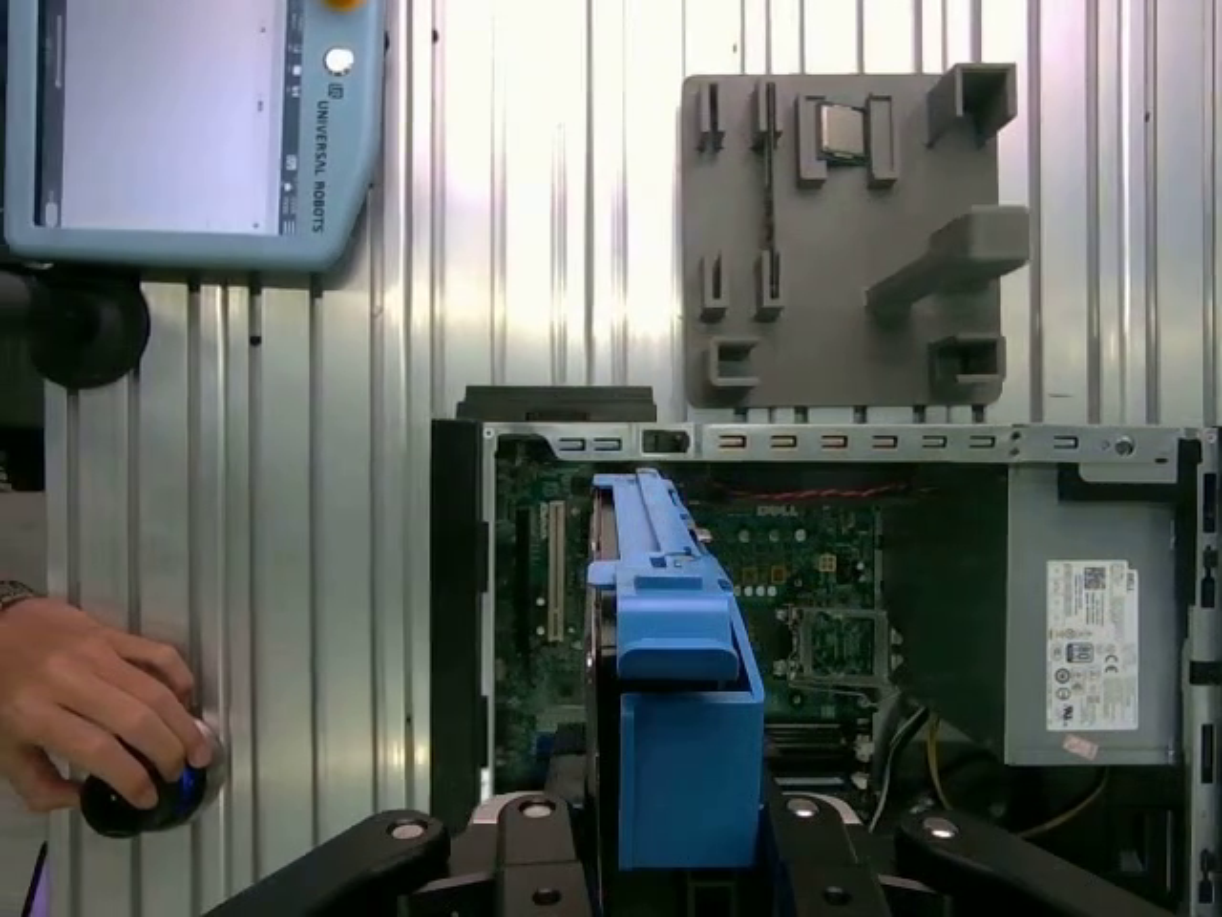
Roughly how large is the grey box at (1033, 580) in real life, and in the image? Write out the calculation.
Real size ≈ 13.6 cm
Edge pixels: (1033, 467), (1033, 765)
Size in the image = 765 - 467 = 298 px
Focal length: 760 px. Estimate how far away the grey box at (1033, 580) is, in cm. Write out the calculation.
Depth = focal length * real size / size in the image = 760 * 13.6 / 298 = 34.7 cm
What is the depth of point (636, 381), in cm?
50.0
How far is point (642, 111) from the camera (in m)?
0.501
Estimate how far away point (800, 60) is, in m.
0.503
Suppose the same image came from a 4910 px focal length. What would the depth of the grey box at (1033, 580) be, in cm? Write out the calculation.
Depth = focal length * real size / size in the image = 4910 * 13.6 / 298 = 224.1 cm
